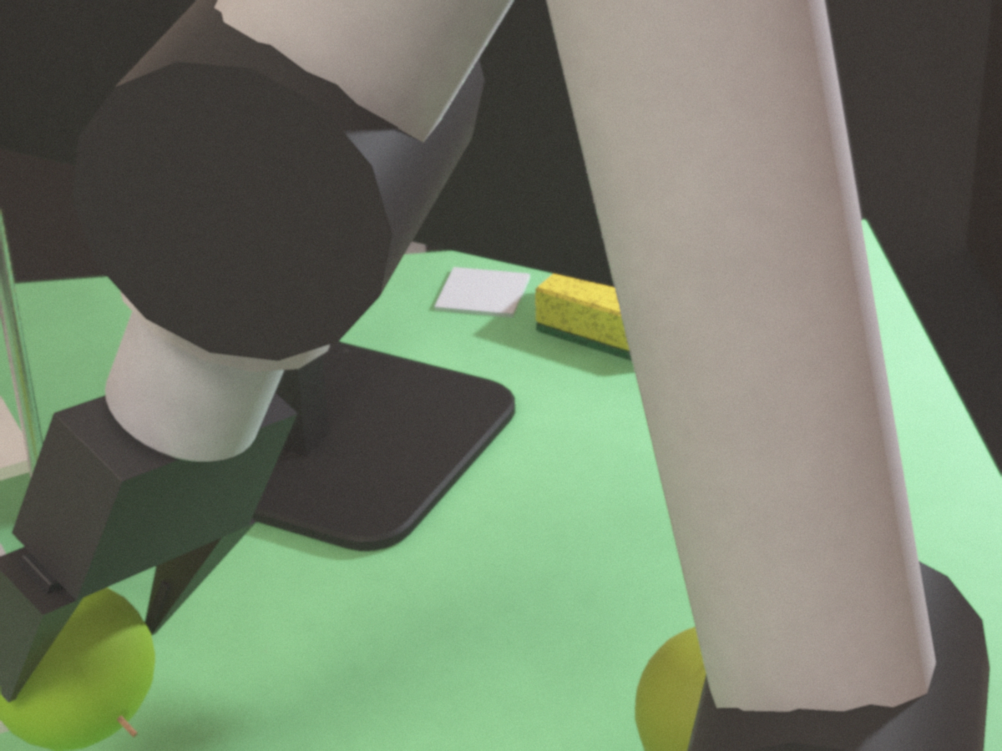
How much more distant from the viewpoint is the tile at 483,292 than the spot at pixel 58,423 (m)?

0.57 metres

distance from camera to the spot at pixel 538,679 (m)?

1.01 metres

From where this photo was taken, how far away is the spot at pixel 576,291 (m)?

1.26 metres

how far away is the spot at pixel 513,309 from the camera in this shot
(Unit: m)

1.30 metres

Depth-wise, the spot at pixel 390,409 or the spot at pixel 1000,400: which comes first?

The spot at pixel 390,409

